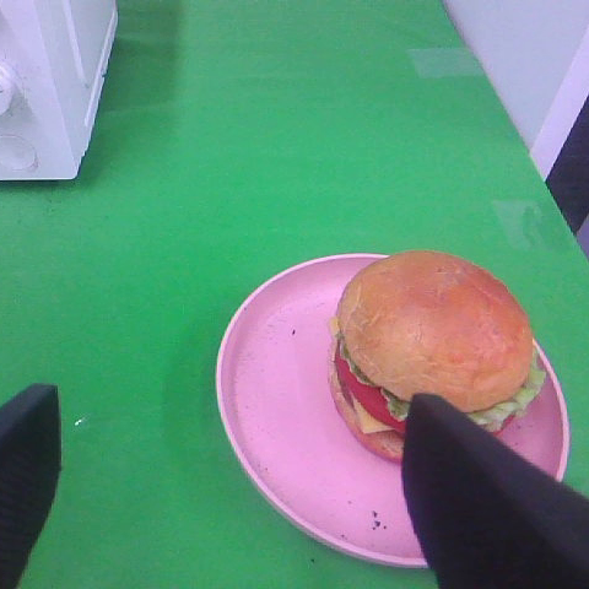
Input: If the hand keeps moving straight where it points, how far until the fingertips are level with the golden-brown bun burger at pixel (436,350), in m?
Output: ~0.159 m
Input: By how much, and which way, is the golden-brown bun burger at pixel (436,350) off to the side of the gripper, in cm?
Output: 9.8 cm to the right
